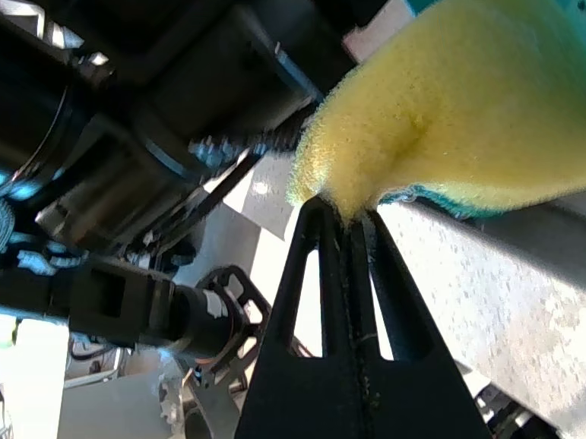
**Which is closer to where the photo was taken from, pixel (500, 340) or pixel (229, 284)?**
pixel (500, 340)

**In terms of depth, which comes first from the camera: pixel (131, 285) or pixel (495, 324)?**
pixel (495, 324)

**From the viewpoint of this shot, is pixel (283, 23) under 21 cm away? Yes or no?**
yes

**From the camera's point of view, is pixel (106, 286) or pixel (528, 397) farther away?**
pixel (106, 286)

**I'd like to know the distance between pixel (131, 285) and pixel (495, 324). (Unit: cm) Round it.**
33 cm

